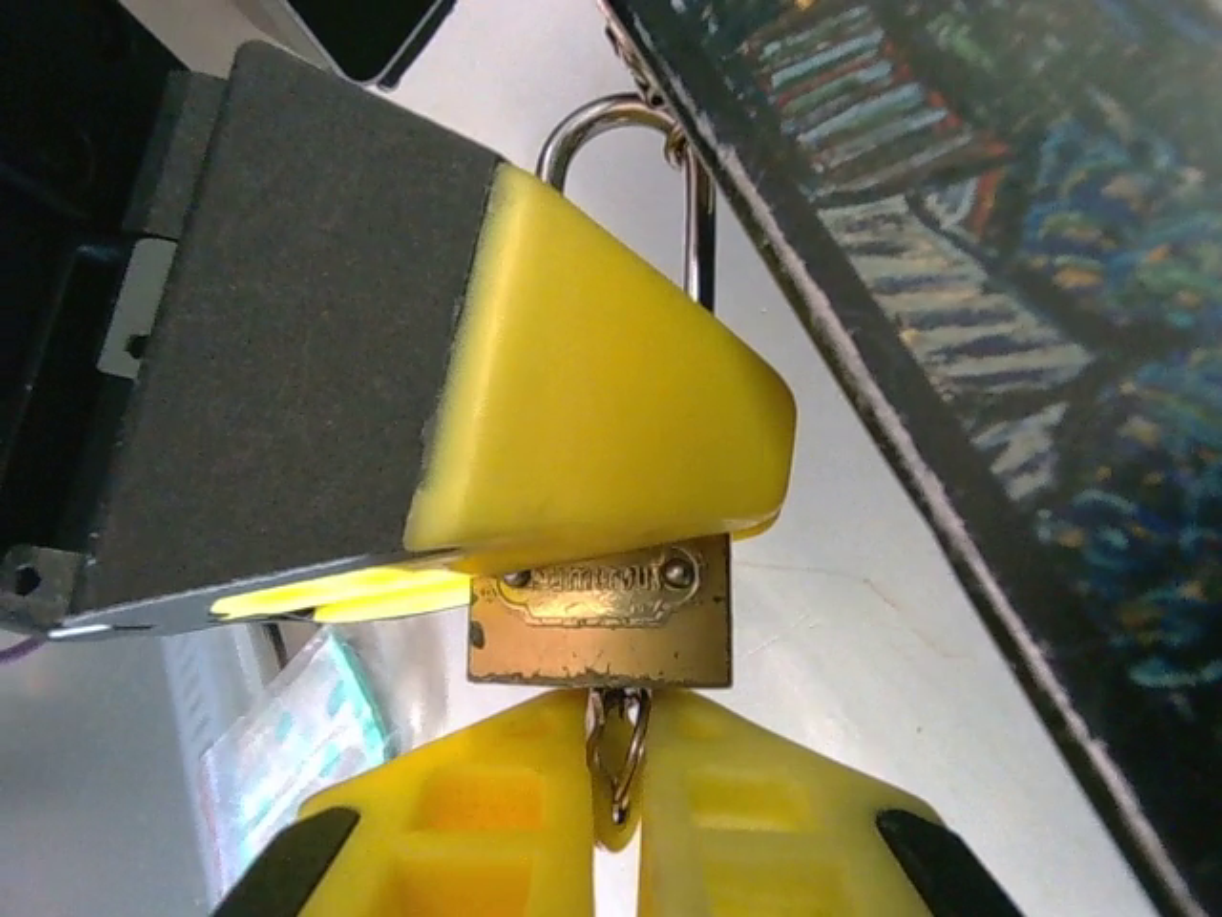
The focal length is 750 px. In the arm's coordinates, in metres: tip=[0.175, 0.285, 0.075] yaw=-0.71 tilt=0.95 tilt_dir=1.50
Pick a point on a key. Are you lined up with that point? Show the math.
Key: pixel (615, 747)
Spot straight below the gripper: (837, 699)
Gap right in the picture ~ 0.004 m
Gap up in the picture ~ -0.002 m
Picture right, in the arm's axes = (cos(yaw), sin(yaw)) = (cos(-0.71), sin(-0.71)) = (0.758, -0.652)
Picture up, in the arm's axes = (-sin(yaw), cos(yaw)) = (0.652, 0.758)
Move = gap right * picture right + gap up * picture up = 0.004 * (0.758, -0.652) + (-0.002) * (0.652, 0.758) = (0.002, -0.004) m
Target = tip + move = (0.175, 0.285) + (0.002, -0.004) = (0.177, 0.281) m
Distance to move = sqrt(0.002**2 + (-0.004)**2) = 0.004 m
Lined up (within 0.02 m)? 0.004 < 0.02, so yes
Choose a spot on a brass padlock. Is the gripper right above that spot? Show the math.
Brass padlock: pixel (602, 612)
Spot straight below the gripper: (837, 699)
Gap right in the picture ~ 0.009 m (measured in the arm's xy plane; from this camera angle, the point appears left of the landing spot)
Gap up in the picture ~ 0.013 m
Picture right, in the arm's axes = (cos(yaw), sin(yaw)) = (cos(-0.71), sin(-0.71)) = (0.758, -0.652)
Picture up, in the arm's axes = (-sin(yaw), cos(yaw)) = (0.652, 0.758)
Move = gap right * picture right + gap up * picture up = 0.009 * (0.758, -0.652) + 0.013 * (0.652, 0.758) = (0.015, 0.004) m
Target = tip + move = (0.175, 0.285) + (0.015, 0.004) = (0.190, 0.289) m
Distance to move = sqrt(0.015**2 + 0.004**2) = 0.016 m
Lined up (within 0.02 m)? 0.016 < 0.02, so yes
